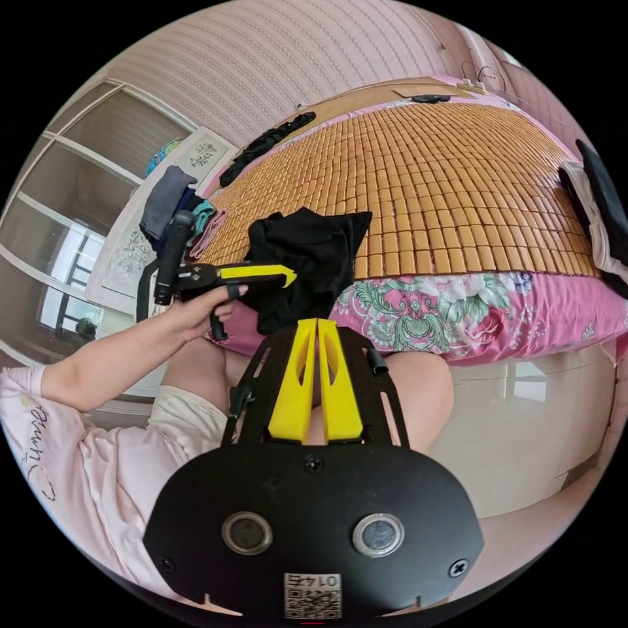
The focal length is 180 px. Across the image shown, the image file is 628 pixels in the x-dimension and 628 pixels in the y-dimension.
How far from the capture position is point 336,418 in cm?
6.2

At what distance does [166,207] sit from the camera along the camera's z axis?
541 mm

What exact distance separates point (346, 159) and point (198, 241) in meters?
0.675

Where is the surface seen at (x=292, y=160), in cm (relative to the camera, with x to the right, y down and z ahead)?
(-8.8, -65.4, 58.1)

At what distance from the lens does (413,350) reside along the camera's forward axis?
243mm

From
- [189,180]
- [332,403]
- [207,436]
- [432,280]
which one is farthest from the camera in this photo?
[189,180]

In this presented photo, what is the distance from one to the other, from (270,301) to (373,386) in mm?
316

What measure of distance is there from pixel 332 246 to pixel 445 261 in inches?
7.32

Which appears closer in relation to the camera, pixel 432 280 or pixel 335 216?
pixel 432 280

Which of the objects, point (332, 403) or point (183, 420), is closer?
point (332, 403)

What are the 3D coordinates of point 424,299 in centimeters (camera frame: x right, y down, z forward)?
(15.7, -2.9, 22.9)

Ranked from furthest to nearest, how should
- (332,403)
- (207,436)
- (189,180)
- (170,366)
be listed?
(189,180)
(170,366)
(207,436)
(332,403)

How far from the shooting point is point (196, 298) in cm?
21.8

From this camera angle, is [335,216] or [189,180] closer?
[335,216]

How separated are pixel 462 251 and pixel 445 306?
9.3 cm

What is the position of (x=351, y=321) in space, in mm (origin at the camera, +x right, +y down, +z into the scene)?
(60, 2, 286)

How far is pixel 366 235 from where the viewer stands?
0.980 ft

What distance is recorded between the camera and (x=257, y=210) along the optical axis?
55.9 cm

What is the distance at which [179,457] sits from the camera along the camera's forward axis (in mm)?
213

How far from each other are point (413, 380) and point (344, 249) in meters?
0.226

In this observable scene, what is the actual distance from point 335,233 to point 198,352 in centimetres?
50.0

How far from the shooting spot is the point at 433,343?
0.228 meters

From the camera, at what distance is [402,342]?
0.810 ft
